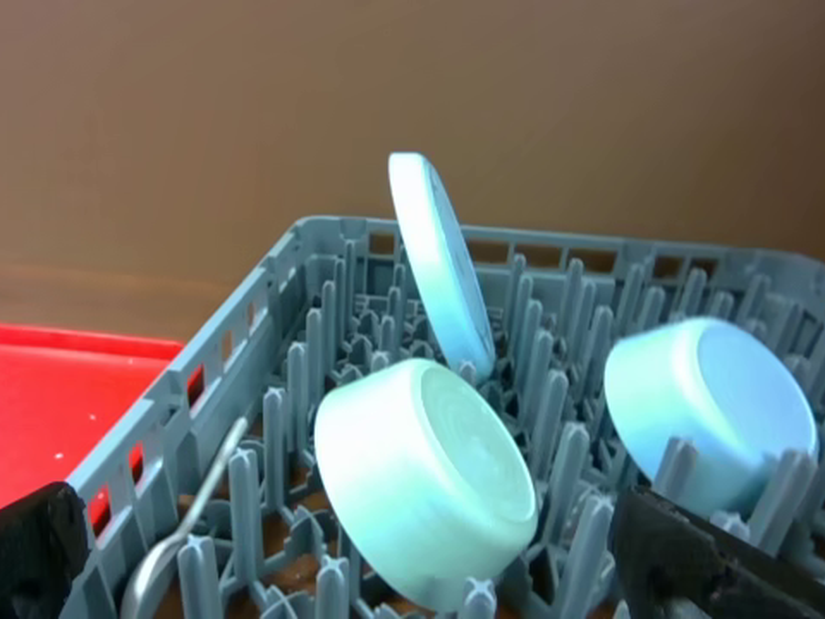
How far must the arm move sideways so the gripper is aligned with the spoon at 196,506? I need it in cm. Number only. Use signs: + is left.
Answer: +8.3
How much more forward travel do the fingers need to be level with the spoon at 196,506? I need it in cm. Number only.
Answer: 15.9
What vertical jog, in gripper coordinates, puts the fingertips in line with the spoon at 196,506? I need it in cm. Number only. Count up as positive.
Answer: -15.4
